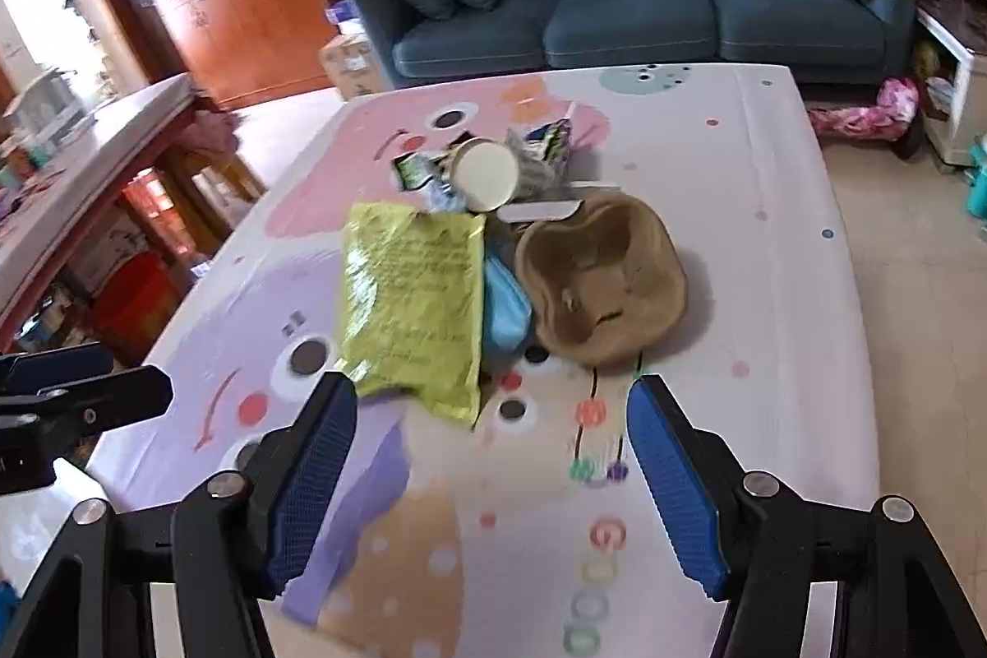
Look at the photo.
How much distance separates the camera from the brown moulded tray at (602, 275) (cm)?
It's 40.6 centimeters away.
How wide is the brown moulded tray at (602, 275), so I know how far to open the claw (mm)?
That'd be about 116 millimeters.
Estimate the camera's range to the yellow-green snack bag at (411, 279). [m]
Roughly 0.383 meters.
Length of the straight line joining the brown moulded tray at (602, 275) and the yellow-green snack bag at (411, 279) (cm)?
Just about 15.4 centimeters.
